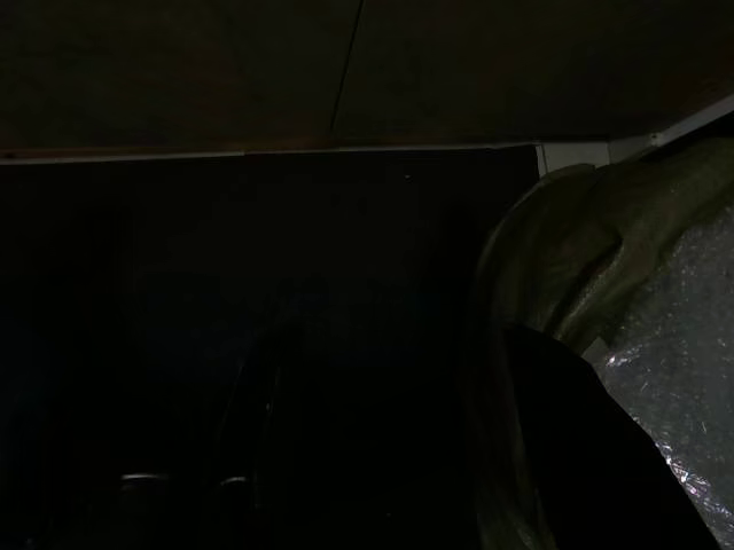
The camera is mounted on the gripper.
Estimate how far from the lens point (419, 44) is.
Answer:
Approx. 442 mm
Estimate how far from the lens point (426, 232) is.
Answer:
Approx. 738 mm
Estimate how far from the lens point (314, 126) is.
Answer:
Approx. 596 mm
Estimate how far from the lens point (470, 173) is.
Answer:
Approx. 766 mm
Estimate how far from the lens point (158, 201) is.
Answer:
Approx. 665 mm
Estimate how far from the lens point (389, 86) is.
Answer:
Approx. 513 mm
